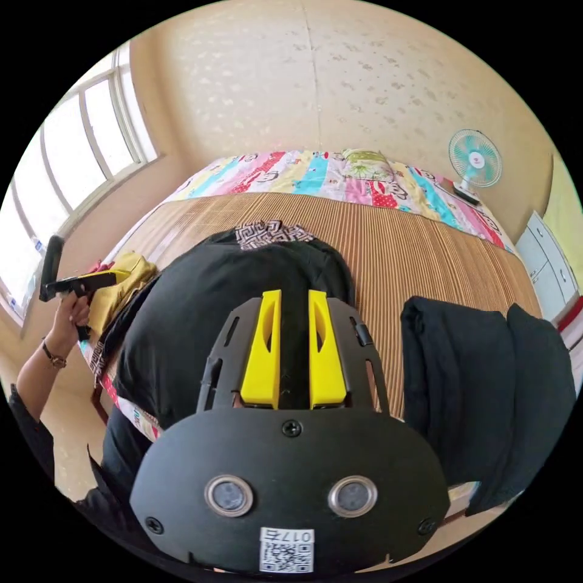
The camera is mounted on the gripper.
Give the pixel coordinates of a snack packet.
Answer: I can't see the snack packet here.
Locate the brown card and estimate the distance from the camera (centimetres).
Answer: I don't see a brown card.
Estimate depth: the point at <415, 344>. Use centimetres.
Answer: About 28.8 centimeters.
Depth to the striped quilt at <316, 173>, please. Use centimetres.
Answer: Estimated at 85.5 centimeters.
